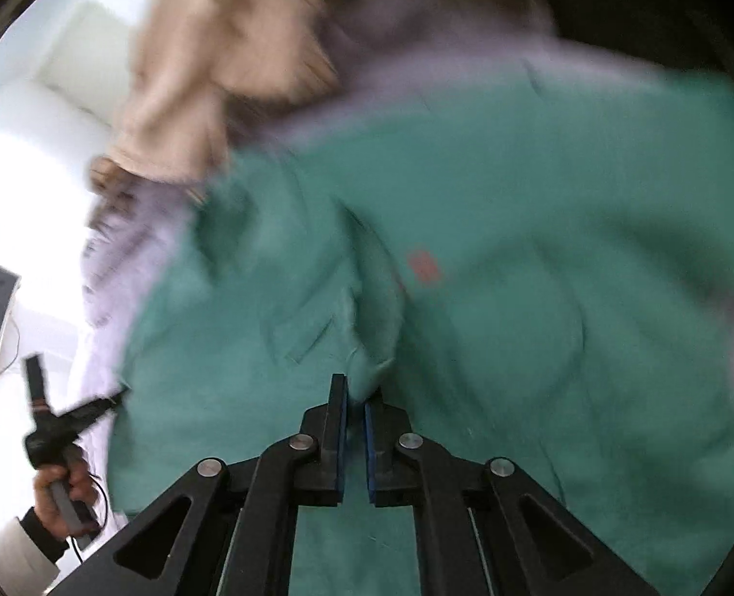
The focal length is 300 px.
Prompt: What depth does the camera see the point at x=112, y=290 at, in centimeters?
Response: 44.2 cm, roughly.

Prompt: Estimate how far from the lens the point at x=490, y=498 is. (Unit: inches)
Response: That's 2.4 in.

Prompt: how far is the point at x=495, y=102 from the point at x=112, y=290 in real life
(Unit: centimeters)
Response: Close to 68.1 cm.

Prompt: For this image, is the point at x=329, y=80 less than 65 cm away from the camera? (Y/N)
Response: Y

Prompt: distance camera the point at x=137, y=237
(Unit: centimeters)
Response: It's about 41.7 cm away.

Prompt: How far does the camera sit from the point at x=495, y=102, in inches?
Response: Approximately 6.6 in.

